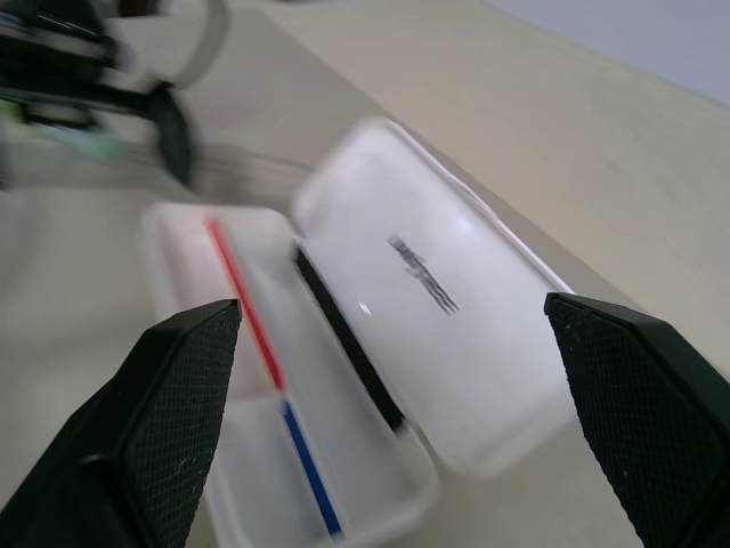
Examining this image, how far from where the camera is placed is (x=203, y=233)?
299 millimetres

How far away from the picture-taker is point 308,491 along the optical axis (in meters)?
0.195

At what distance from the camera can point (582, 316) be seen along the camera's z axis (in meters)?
0.087

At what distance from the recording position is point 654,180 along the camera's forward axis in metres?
0.419

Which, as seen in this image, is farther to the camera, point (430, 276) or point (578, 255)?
point (578, 255)

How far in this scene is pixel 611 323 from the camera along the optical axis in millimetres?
77

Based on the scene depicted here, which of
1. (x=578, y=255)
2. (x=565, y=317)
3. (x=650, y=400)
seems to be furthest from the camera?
(x=578, y=255)

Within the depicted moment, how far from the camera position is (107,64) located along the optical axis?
0.779ft

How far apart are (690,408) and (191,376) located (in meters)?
0.073

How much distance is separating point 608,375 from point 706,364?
0.59 inches

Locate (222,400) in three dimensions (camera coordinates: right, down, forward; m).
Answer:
(-0.027, 0.025, 0.090)

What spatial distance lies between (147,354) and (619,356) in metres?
0.076

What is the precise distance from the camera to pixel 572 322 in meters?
0.091

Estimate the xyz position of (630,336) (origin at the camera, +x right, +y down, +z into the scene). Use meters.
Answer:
(0.044, 0.010, 0.072)

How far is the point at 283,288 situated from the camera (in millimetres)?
273

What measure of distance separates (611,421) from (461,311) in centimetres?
11.1

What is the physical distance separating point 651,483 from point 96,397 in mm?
81

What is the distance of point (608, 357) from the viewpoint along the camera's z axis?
0.254 feet

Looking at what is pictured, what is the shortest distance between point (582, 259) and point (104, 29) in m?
0.331

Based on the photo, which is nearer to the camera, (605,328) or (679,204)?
(605,328)

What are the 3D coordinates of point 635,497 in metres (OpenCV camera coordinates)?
(0.043, 0.035, 0.069)

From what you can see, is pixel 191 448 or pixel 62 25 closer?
pixel 191 448

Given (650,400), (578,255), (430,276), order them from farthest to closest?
(578,255) > (430,276) > (650,400)
